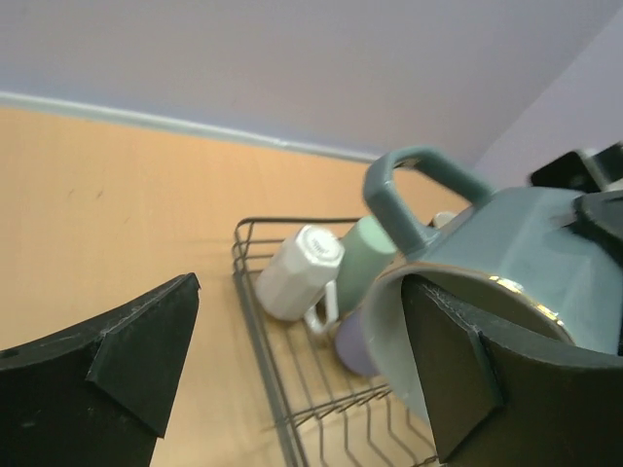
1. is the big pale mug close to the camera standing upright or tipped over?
tipped on its side
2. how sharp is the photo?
a bit blurry and soft
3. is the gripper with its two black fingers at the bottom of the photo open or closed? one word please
open
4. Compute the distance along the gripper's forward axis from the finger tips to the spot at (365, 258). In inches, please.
Approx. 7.4 in.
